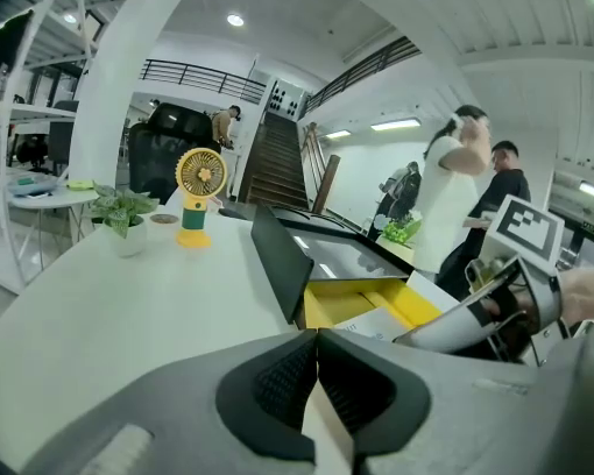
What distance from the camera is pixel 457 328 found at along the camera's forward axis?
0.09 meters

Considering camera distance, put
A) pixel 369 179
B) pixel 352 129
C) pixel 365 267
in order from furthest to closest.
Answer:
pixel 352 129
pixel 369 179
pixel 365 267

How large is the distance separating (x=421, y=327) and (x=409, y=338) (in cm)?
1.3

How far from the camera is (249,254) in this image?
0.30m

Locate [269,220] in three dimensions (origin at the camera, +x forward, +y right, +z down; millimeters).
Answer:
(264, -41, -25)

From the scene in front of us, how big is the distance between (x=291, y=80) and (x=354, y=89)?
16.216ft

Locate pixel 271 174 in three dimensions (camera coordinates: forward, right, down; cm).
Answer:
(355.9, -53.1, -131.3)

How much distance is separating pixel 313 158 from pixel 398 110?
2.12 meters

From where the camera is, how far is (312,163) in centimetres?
400.1

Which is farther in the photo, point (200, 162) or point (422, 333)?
point (200, 162)

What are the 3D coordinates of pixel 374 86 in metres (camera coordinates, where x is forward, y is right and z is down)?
(2.269, 1.219, -2.571)

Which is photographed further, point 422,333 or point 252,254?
point 252,254

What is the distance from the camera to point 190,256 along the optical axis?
0.807ft

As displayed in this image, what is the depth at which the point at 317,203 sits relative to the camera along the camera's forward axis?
128.18 inches

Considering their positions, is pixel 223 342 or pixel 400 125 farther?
pixel 400 125

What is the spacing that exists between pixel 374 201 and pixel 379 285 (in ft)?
12.34

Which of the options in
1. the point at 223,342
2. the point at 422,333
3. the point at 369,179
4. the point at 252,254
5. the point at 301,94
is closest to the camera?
the point at 422,333

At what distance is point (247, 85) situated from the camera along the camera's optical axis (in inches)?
195.66

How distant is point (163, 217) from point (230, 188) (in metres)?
2.73

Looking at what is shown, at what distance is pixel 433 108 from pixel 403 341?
11.718ft

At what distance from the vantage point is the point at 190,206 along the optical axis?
0.26m

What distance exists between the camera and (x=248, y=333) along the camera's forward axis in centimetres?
15.7

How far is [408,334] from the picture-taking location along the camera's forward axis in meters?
0.12
